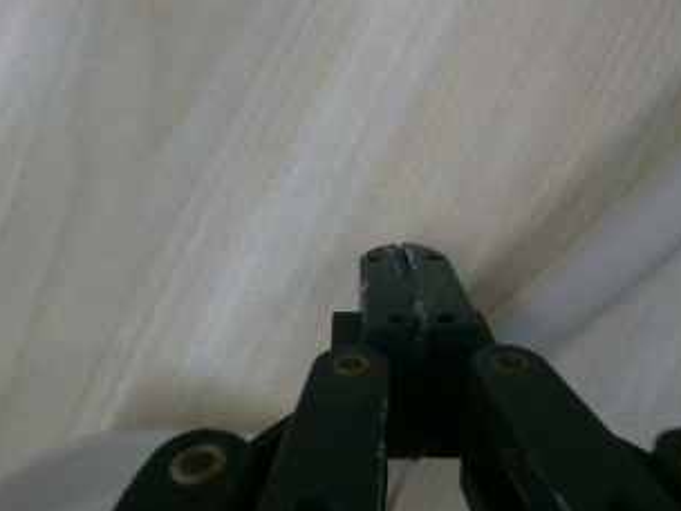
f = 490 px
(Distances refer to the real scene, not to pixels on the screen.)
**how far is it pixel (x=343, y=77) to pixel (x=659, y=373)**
10.2 cm.

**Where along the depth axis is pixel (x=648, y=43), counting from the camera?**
10.7 cm.

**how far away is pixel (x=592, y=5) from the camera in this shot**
10.8 cm.

